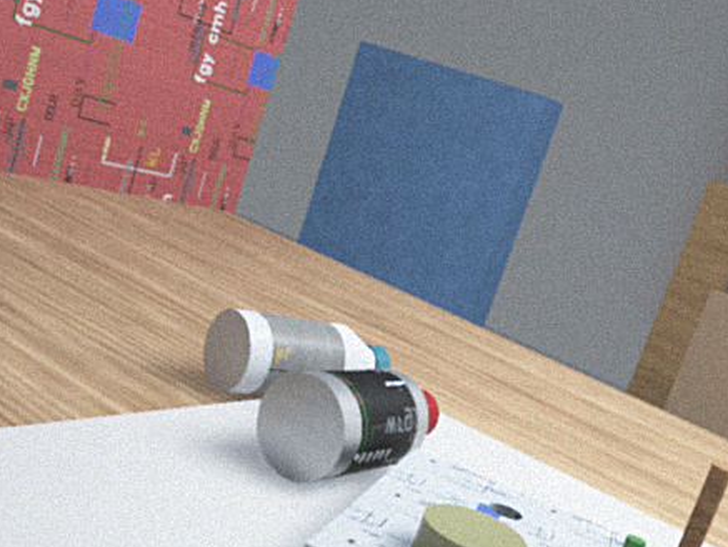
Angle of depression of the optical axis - 8 degrees
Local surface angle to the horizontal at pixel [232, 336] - 90 degrees
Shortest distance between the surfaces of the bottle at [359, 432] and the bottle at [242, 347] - 4.7 cm
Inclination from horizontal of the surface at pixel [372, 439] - 83 degrees
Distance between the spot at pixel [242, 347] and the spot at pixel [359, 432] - 13.0 cm
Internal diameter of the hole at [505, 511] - 1.9 cm
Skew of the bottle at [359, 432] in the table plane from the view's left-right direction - 54 degrees
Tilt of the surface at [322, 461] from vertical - 1 degree
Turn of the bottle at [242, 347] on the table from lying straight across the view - 38 degrees
